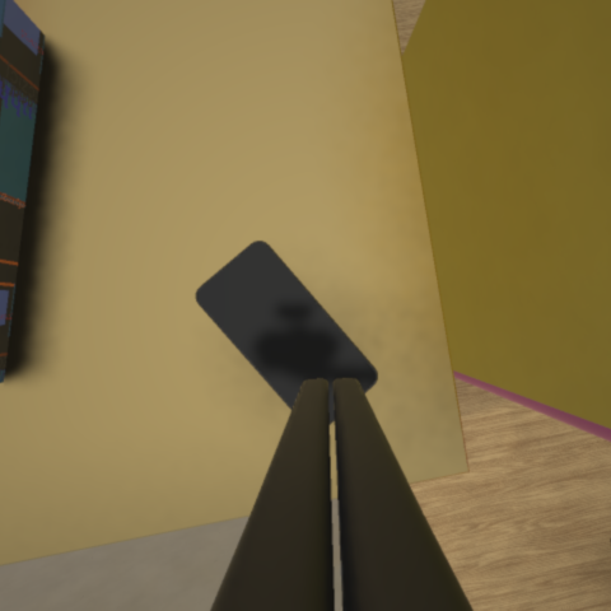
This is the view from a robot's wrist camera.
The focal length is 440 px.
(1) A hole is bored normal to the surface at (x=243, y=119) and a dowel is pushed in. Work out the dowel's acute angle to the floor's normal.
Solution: approximately 0 degrees
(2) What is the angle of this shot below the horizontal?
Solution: approximately 88 degrees
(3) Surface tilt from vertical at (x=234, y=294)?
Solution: approximately 90 degrees
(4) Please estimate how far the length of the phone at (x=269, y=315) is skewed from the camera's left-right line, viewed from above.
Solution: approximately 49 degrees
